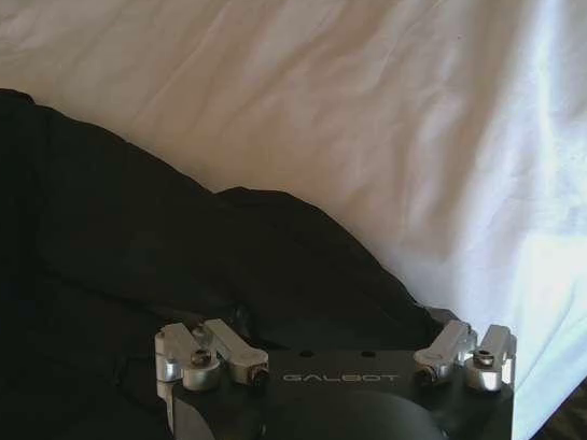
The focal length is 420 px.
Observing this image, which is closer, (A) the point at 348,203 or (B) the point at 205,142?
(A) the point at 348,203

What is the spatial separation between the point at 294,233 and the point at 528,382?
155 millimetres

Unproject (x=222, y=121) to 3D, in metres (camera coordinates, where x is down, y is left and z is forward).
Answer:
(-0.082, 0.059, 0.351)

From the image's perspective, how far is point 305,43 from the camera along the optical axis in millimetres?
337

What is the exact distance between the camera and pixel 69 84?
0.527 m

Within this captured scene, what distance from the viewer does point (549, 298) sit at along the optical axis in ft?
0.696

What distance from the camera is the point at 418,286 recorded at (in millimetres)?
230

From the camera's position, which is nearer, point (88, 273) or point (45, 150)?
point (88, 273)

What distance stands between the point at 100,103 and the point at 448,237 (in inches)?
16.03

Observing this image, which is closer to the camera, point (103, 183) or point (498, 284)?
point (498, 284)

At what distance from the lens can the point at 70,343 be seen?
0.307 meters

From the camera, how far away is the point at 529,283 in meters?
0.213

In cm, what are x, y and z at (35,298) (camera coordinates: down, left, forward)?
(6.1, 19.9, 32.8)

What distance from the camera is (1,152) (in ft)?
1.259

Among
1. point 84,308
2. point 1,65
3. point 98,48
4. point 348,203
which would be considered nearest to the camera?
point 348,203

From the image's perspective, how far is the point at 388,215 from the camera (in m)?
0.250

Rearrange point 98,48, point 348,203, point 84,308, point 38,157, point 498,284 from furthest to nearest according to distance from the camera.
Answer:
point 98,48
point 38,157
point 84,308
point 348,203
point 498,284

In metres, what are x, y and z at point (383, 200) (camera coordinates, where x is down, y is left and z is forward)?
(-0.012, -0.055, 0.254)

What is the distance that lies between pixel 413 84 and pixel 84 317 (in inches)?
11.14

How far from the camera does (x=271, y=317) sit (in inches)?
9.58

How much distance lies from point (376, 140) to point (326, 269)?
91 mm

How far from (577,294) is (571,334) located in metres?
0.022

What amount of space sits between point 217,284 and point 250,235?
38mm
